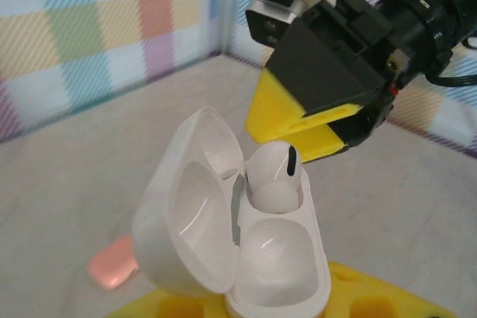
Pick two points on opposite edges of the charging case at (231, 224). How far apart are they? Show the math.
Physical size ≈ 4.0 cm
Edge pixels: (152, 178), (330, 283)
Size in the image = √((330 − 152)² + (283 − 178)²) = 207 px
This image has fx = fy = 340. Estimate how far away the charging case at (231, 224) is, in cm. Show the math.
Distance = focal length × physical size / size in the image = 340 × 4.0 / 207 = 6.6 cm
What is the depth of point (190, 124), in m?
0.082
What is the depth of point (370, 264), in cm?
43.0
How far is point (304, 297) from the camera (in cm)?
6.4
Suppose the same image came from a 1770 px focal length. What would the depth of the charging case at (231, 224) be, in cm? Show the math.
Distance = focal length × physical size / size in the image = 1770 × 4.0 / 207 = 34.2 cm
